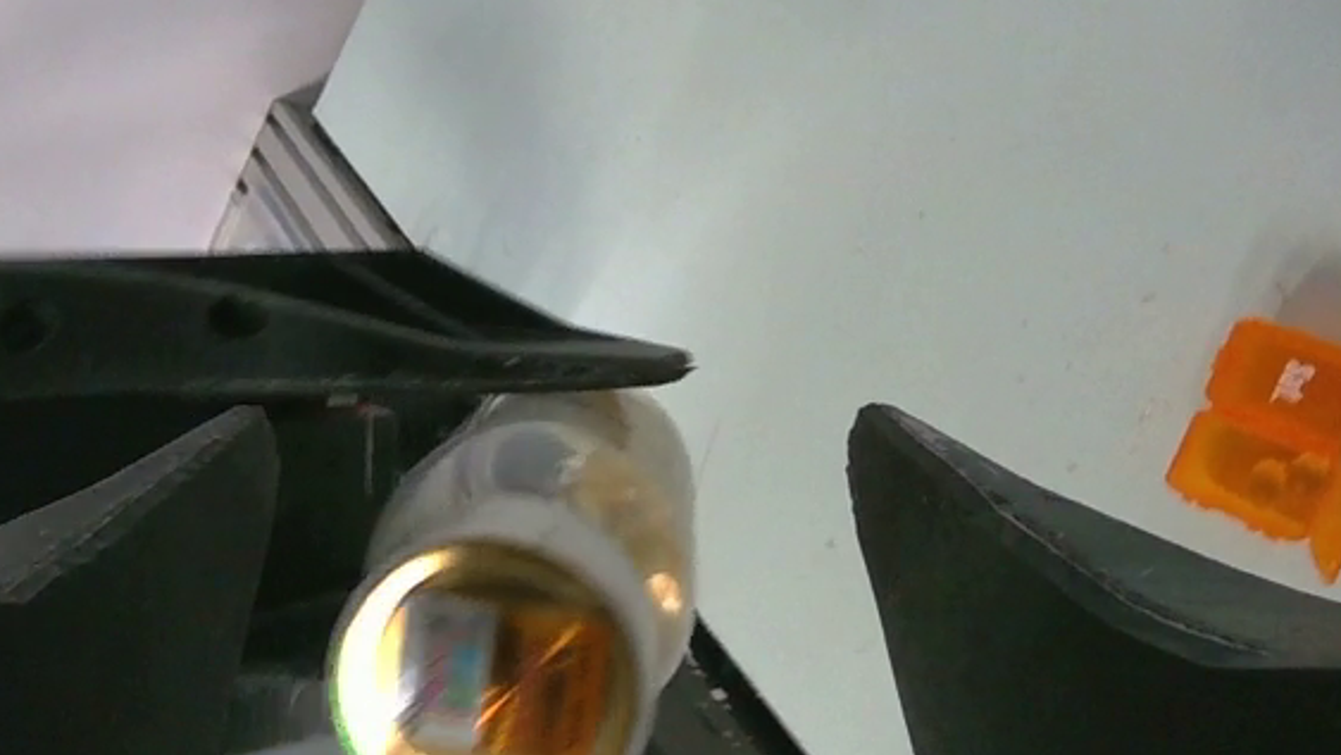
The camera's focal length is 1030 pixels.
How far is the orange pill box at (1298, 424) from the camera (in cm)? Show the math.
Actual size ≈ 5.6 cm
Edges: (1255, 527), (1332, 345)
Size in pixels = √((1332 − 1255)² + (527 − 345)²) = 198 px
Distance from the camera = focal length × actual size ÷ size in pixels = 1030 × 5.6 ÷ 198 = 29.1 cm
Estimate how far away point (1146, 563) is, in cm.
8.7
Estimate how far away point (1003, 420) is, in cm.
37.1
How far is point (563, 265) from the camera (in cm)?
53.8
